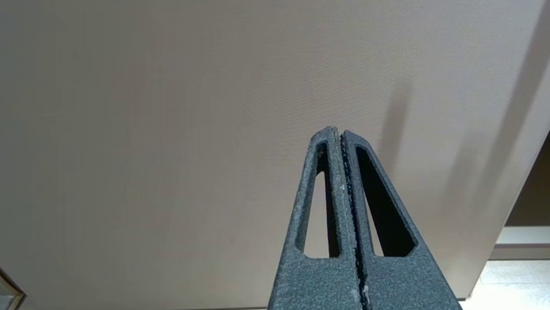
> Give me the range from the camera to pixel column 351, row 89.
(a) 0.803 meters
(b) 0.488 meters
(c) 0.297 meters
b
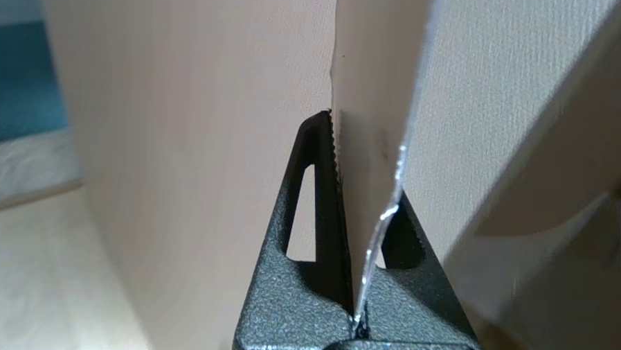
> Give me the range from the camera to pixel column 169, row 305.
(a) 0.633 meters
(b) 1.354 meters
a
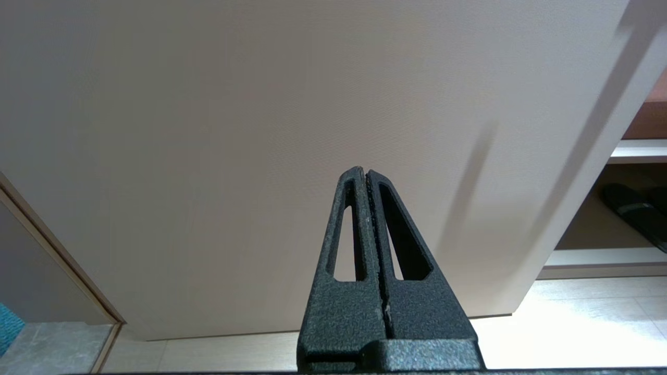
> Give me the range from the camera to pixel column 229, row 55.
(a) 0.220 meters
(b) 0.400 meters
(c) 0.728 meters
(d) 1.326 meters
b
